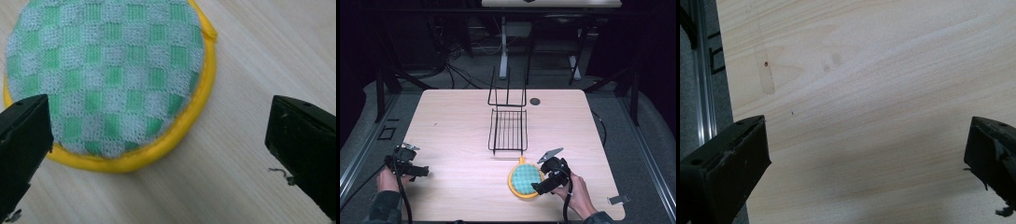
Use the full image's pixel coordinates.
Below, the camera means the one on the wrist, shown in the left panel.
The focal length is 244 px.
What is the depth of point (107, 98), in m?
0.120
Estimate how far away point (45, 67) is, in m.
0.126
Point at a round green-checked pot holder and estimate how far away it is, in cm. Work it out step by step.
Pixel: (107, 60)
Endpoints: (6, 78), (216, 58)
Size in pixels = √((216 - 6)² + (78 - 58)²) = 211 px
Real size ≈ 11.7 cm
Depth = focal length × real size / size in pixels = 244 × 11.7 / 211 = 13.5 cm
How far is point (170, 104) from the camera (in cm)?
12.2
